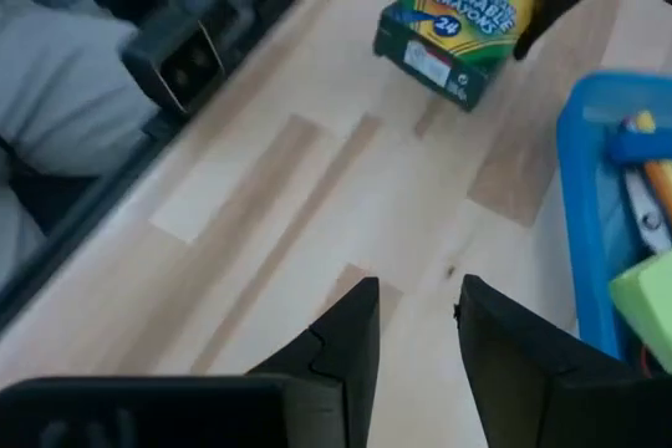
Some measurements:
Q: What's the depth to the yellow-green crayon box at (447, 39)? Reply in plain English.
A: From the lens, the yellow-green crayon box at (447, 39) is about 22.2 centimetres away.
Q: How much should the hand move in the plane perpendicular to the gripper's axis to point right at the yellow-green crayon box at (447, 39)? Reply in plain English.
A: The sideways and vertical offset from the gripper's axis to the yellow-green crayon box at (447, 39) is 2.5 centimetres right and 7.4 centimetres up.
